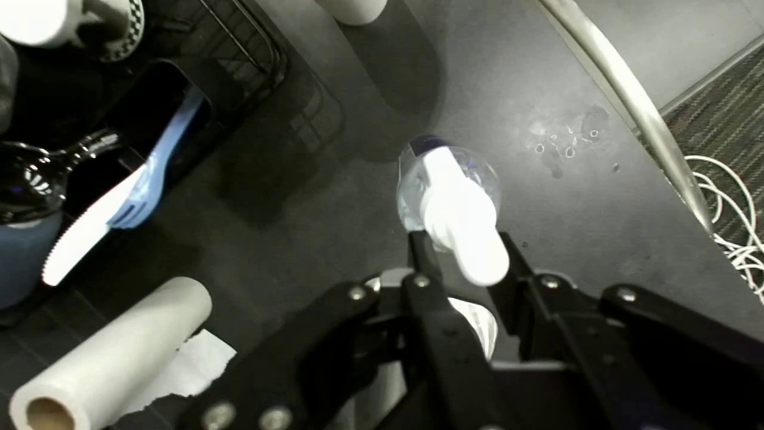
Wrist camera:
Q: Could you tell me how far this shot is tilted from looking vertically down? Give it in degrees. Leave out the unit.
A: 17
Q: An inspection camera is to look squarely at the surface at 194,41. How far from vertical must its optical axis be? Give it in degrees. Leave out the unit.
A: 1
